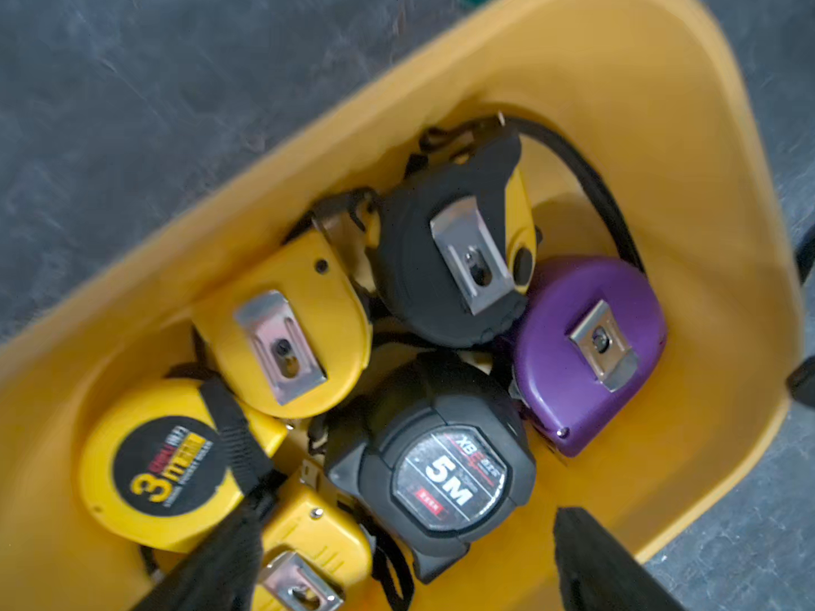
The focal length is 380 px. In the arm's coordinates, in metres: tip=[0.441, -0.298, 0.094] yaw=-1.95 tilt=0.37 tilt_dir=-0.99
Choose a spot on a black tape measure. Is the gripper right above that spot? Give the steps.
Black tape measure: at (426, 450)
Going straight down, the gripper lands at: (373, 459)
Error right in the picture ≈ 0.019 m
Error up in the picture ≈ 0.002 m
Picture right, in the arm's axes = (cos(yaw), sin(yaw)) = (cos(-1.95), sin(-1.95)) = (-0.370, -0.929)
Picture up, in the arm's axes = (-sin(yaw), cos(yaw)) = (0.929, -0.370)
Move = error right × picture right + error up × picture up = 0.019 × (-0.370, -0.929) + 0.002 × (0.929, -0.370) = (-0.005, -0.018) m
Target = tip + move = (0.441, -0.298) + (-0.005, -0.018) = (0.436, -0.316) m
Distance to move = √((-0.005)² + (-0.018)²) = 0.019 m
Lined up (within 0.02 m)? 0.019 < 0.02, so yes
